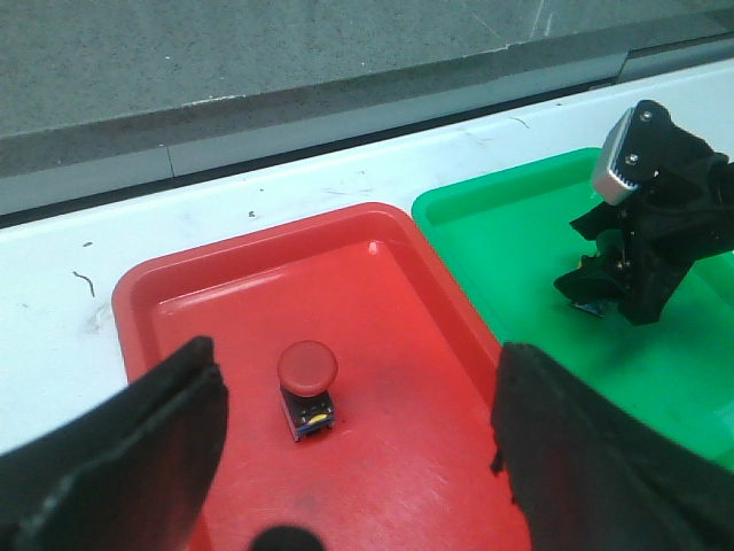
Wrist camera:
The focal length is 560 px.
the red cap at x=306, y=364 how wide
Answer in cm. 3.7 cm.
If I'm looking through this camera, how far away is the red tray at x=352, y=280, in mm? 499 mm.
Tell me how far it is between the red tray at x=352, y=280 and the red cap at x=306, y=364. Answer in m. 0.152 m.
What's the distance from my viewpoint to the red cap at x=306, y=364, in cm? 35.6 cm.
